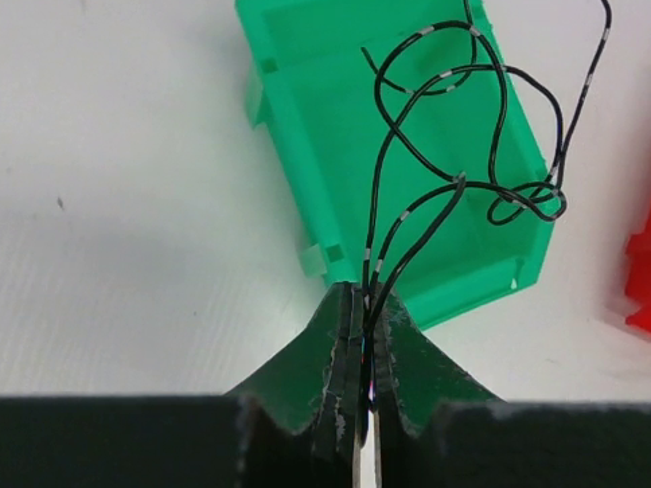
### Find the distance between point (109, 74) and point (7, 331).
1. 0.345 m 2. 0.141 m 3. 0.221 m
2

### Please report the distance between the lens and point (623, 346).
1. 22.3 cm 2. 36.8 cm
2

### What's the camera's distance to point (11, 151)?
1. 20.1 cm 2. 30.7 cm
2

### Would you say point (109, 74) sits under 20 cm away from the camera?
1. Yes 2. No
2

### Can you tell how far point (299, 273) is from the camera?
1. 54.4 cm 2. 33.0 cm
2

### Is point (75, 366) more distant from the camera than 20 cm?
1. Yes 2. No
1

